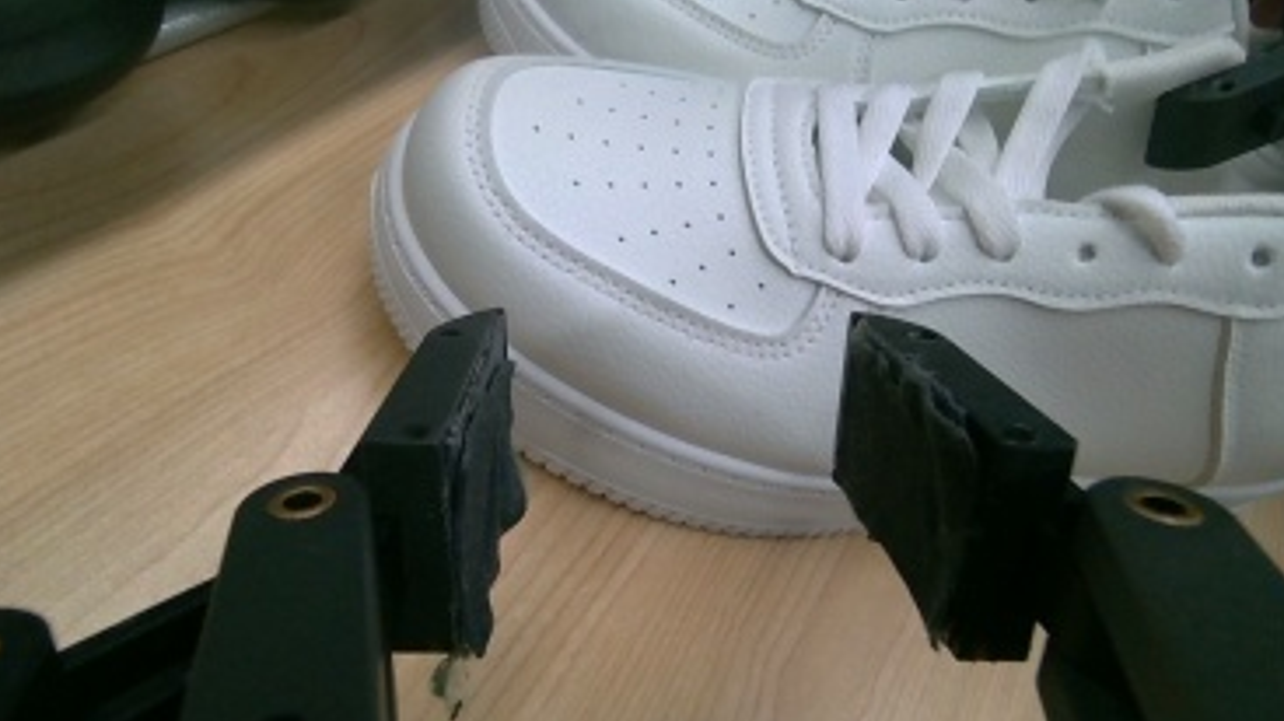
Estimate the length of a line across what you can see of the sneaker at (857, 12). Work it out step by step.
True size ≈ 20.5 cm
Opposite edges: (481, 12), (1247, 12)
Size in pixels = 1247 − 481 = 766 px
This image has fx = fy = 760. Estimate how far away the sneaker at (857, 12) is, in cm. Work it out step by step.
Distance from the camera = focal length × true size / size in pixels = 760 × 20.5 / 766 = 20.3 cm
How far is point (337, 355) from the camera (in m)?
0.180
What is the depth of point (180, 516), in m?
0.152
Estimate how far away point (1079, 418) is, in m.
0.167
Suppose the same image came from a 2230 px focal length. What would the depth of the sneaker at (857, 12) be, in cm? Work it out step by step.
Distance from the camera = focal length × true size / size in pixels = 2230 × 20.5 / 766 = 59.7 cm
